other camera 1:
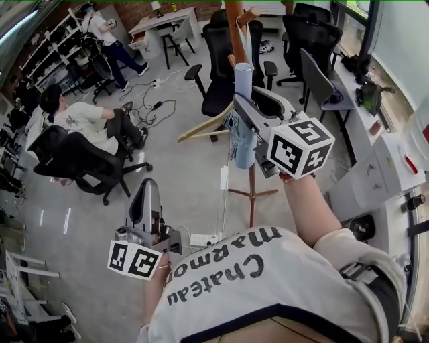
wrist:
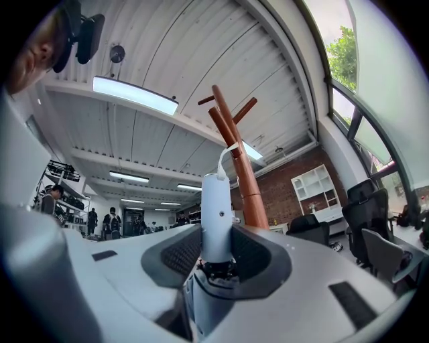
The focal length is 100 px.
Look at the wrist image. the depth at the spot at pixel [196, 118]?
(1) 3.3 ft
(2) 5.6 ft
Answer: 2
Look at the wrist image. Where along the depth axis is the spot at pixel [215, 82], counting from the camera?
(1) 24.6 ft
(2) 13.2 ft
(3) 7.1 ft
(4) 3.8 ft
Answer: 4
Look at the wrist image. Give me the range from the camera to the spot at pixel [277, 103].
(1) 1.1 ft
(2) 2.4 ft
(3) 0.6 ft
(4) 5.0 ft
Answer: 4
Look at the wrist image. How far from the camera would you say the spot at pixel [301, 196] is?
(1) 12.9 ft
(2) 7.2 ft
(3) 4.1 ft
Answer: 2
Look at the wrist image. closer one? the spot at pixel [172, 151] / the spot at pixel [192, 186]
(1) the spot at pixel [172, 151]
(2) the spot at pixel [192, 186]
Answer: 1
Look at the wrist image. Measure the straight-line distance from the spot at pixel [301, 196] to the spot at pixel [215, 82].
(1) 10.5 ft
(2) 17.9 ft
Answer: 1
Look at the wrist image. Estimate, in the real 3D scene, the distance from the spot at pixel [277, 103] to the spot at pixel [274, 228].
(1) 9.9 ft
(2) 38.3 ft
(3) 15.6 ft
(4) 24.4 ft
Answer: 1
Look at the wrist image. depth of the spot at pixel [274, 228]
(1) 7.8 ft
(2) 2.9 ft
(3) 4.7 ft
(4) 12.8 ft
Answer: 1
